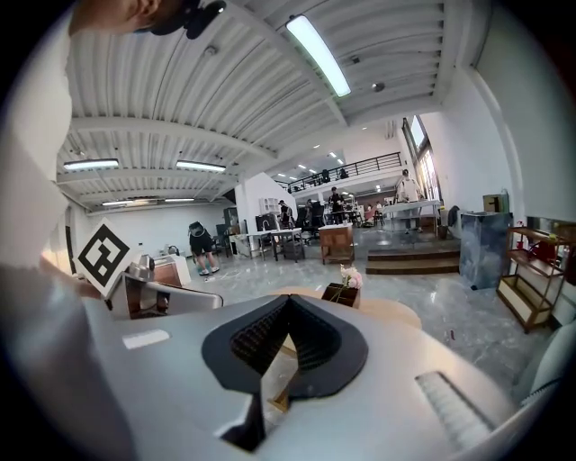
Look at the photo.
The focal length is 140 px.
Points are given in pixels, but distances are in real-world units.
As the crow flies, the spot at pixel (340, 234) to the spot at pixel (367, 257) is 2.1 ft.
The range from the camera to the spot at pixel (220, 303) is 0.5 ft.
Of the pair the spot at pixel (247, 166) and the spot at pixel (367, 257), the one farther out is the spot at pixel (247, 166).
